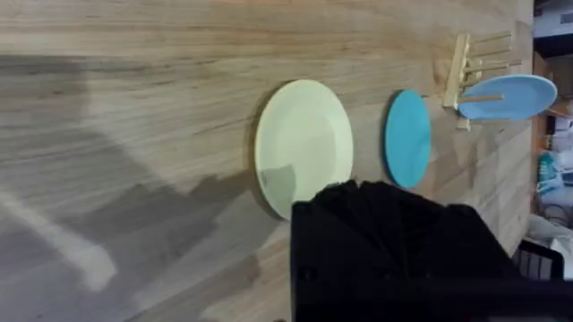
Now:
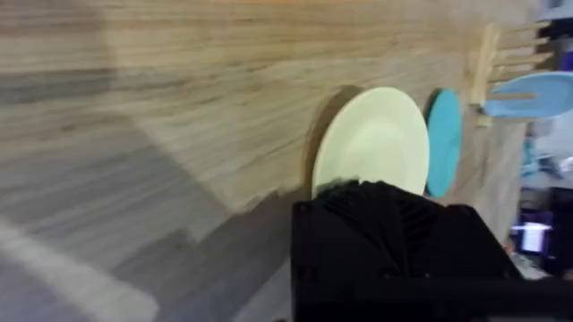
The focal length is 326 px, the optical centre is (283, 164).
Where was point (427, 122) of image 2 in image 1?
[386, 120]
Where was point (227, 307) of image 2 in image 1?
[181, 242]
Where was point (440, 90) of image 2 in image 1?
[400, 92]
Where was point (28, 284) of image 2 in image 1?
[27, 190]
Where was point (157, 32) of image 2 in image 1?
[123, 33]
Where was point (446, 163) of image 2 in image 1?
[415, 158]
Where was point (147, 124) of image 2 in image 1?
[114, 95]
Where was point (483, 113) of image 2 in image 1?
[462, 116]
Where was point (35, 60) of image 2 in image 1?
[38, 48]
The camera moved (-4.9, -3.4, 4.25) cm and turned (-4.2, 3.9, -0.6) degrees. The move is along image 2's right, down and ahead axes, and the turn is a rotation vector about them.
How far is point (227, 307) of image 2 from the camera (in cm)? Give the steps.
Same point in image 1: (181, 242)
Lens distortion: small
With the camera's turn undone = (181, 242) rotated by (4.2, -3.9, 0.6) degrees = (157, 217)
Shift in y = 217 − 307 = -90 px
Pixels from centre = 217 − 164 = 53 px
Depth = (focal length × move down − pixels from centre × move ahead) ÷ shift = (326 × (-3.4) − 53 × 4.25) ÷ (-90) = (-1108.4 − 225.25) ÷ (-90) = -1333.65 ÷ (-90) = 14.8 cm
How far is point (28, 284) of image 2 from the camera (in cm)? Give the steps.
Same point in image 1: (27, 190)
Lens distortion: small
With the camera's turn undone = (27, 190) rotated by (4.2, -3.9, 0.6) degrees = (-10, 164)
Shift in y = 164 − 284 = -120 px
Pixels from centre = 164 − 164 = 0 px
Depth = (focal length × move down − pixels from centre × move ahead) ÷ shift = (326 × (-3.4) − 0 × 4.25) ÷ (-120) = (-1108.4 − 0) ÷ (-120) = -1108.4 ÷ (-120) = 9.2 cm
